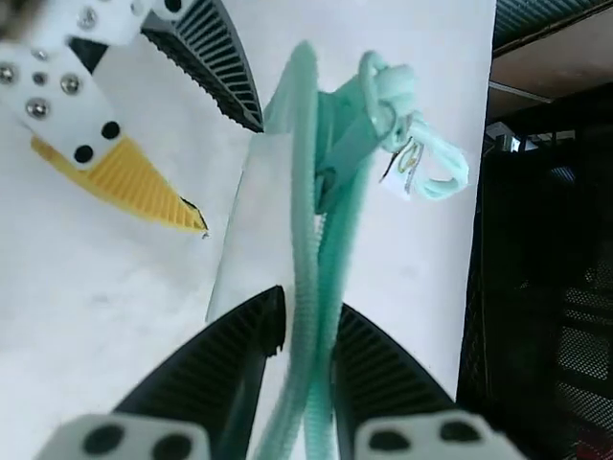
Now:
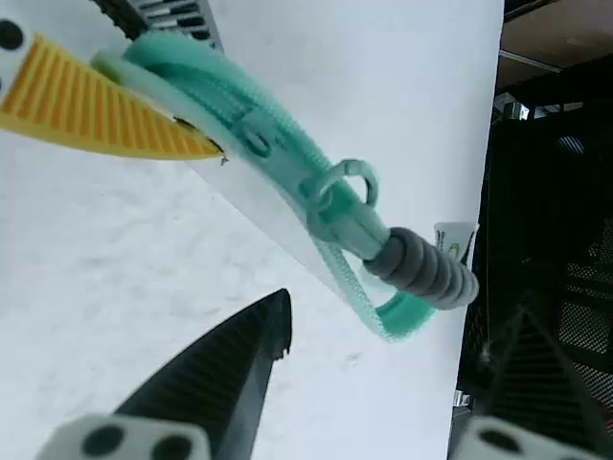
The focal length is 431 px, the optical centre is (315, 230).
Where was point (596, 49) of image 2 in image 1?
[586, 80]
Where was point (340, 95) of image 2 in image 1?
hidden
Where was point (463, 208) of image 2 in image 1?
[459, 237]
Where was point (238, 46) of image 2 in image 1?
hidden
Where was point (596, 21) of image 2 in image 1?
[584, 54]
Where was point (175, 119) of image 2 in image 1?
moved
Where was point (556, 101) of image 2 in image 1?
[549, 129]
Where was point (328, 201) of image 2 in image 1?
moved
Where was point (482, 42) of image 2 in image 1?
[472, 80]
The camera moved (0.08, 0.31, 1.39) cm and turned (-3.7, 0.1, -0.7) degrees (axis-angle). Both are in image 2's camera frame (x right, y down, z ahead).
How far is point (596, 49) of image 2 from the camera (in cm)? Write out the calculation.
In image 1: (586, 80)
Lens distortion: small
Without the rotation = (586, 80) rotated by (3.7, -0.1, 0.7) degrees = (594, 52)
Shift in y = 52 - 49 = 3 px, too small to triangulate
Depth ≈ 112.8 cm
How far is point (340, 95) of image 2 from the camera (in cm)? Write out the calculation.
In image 1: hidden, so can't triangulate
Depth ≈ 37.4 cm
